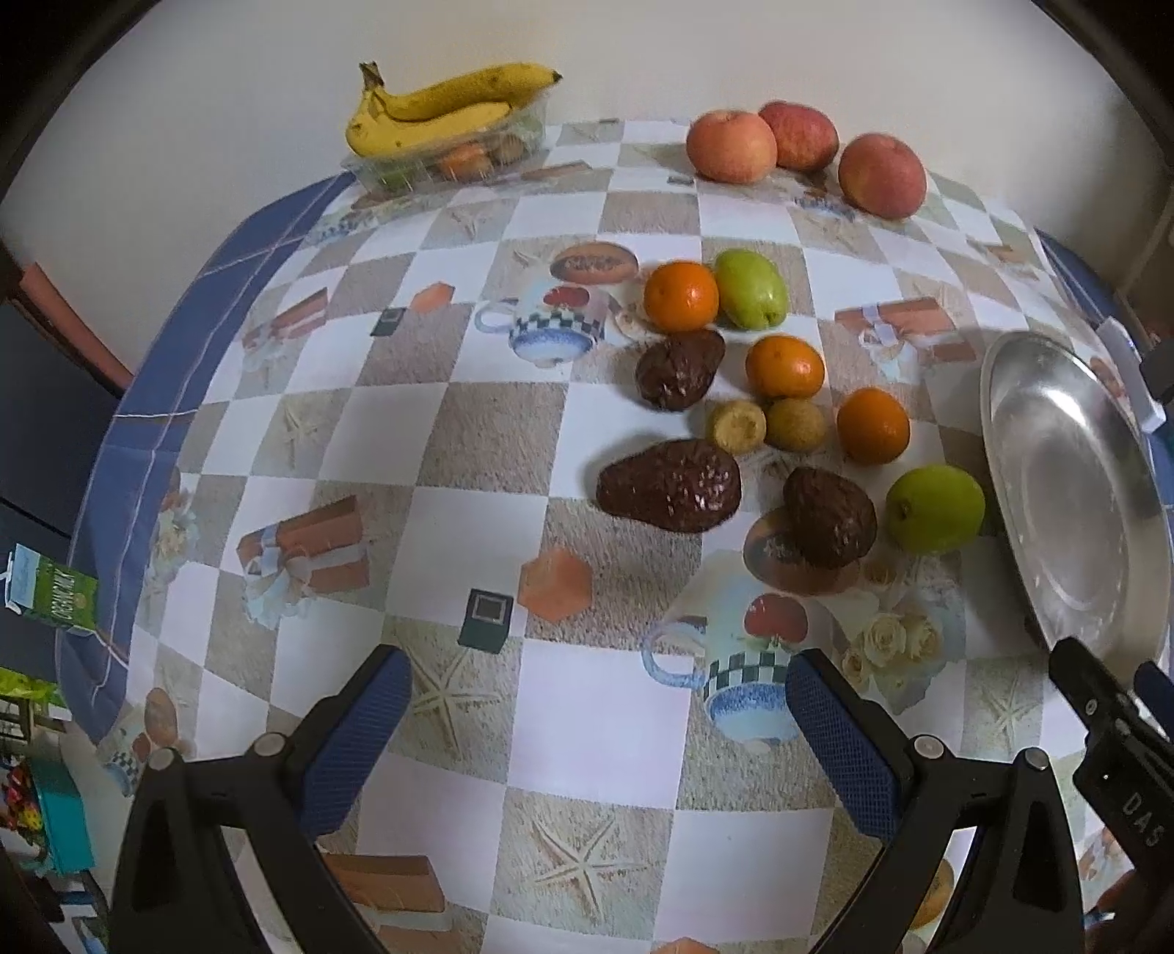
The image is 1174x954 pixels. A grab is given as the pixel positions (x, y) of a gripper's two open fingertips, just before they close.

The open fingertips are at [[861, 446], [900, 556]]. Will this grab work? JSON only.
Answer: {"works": false, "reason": "finger_hits_object"}

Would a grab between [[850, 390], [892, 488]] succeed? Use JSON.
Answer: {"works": true}

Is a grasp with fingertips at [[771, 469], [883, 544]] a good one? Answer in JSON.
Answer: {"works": true}

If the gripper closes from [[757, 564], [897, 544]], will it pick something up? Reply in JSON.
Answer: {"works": true}

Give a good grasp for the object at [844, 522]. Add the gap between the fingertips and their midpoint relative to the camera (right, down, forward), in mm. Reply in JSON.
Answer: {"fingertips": [[792, 592], [860, 481]], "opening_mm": 62, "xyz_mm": [97, 7, 169]}

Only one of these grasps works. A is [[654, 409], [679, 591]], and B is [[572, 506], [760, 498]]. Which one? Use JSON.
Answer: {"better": "B", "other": "blocked"}

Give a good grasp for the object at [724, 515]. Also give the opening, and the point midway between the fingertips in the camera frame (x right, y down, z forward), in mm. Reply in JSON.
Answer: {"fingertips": [[663, 435], [671, 566]], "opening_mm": 57, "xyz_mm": [29, -8, 181]}

